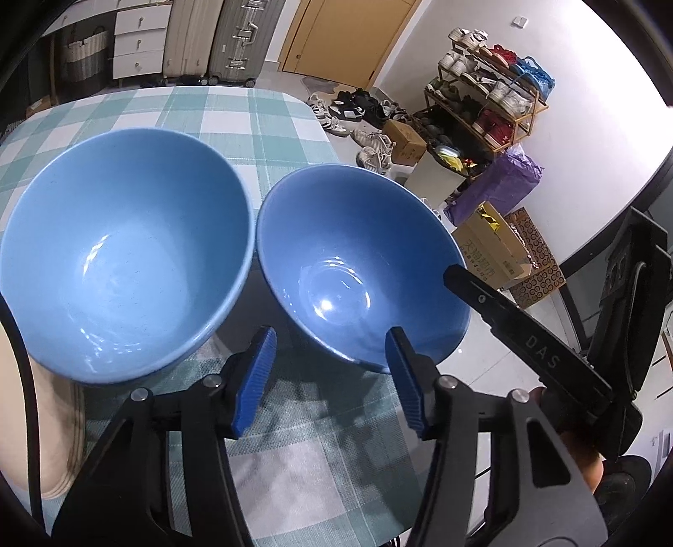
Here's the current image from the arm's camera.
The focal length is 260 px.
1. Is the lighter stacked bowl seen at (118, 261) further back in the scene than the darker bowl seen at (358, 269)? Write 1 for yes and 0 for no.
0
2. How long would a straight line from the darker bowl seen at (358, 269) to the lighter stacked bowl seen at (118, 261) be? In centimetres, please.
21.2
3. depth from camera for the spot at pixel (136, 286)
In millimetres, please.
159
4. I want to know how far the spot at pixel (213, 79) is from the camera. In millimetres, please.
1188
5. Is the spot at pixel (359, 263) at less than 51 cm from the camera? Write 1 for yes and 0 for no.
1
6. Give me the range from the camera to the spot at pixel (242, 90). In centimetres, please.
40.1
